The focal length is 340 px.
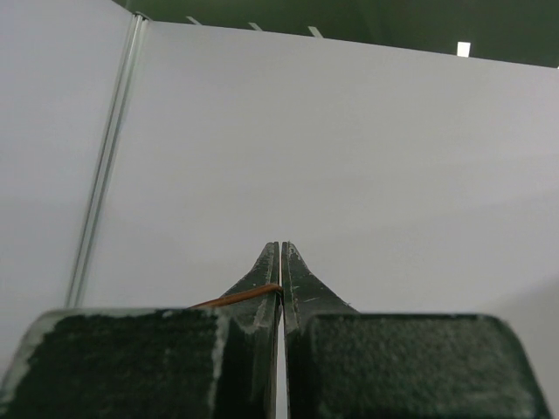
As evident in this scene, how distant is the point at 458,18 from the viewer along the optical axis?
218.5 centimetres

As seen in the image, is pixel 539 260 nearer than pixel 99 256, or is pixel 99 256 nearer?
pixel 539 260

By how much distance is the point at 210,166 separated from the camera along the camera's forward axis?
741 mm

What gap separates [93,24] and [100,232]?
19.67 inches

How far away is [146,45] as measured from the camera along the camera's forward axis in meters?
0.822

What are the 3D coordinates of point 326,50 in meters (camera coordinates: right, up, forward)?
(0.080, 0.286, 0.630)

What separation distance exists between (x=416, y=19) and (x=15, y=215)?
8.139 feet

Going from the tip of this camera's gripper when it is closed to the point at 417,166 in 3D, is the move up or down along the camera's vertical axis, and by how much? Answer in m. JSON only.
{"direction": "up", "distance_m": 0.081}

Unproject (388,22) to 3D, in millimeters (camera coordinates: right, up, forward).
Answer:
(732, 1269, 2367)

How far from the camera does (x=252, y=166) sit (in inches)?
27.41

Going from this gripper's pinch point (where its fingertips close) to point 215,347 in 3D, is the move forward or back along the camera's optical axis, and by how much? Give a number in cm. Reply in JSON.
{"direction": "back", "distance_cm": 11.7}

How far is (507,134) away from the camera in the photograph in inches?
20.03

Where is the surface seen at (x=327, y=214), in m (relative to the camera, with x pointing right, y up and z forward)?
(0.081, -0.016, 0.628)

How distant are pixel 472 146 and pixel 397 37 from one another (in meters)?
2.386

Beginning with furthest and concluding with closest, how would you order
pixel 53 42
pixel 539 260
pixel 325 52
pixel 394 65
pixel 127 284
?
pixel 127 284 → pixel 53 42 → pixel 325 52 → pixel 394 65 → pixel 539 260

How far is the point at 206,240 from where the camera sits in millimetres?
748

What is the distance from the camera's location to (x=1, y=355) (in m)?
0.820

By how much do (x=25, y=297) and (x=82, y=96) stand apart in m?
0.508

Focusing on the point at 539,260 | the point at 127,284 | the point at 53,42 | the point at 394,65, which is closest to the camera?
the point at 539,260

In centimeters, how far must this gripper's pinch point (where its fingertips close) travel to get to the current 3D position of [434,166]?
47.9

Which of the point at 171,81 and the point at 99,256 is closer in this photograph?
the point at 171,81

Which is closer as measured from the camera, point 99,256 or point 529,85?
point 529,85

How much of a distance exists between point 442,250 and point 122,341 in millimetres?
585

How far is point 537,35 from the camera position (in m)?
2.199

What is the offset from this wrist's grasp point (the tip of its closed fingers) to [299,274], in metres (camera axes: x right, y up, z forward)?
(0.006, -0.004, -0.046)

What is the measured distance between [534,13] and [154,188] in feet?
7.963

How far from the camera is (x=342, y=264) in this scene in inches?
24.22
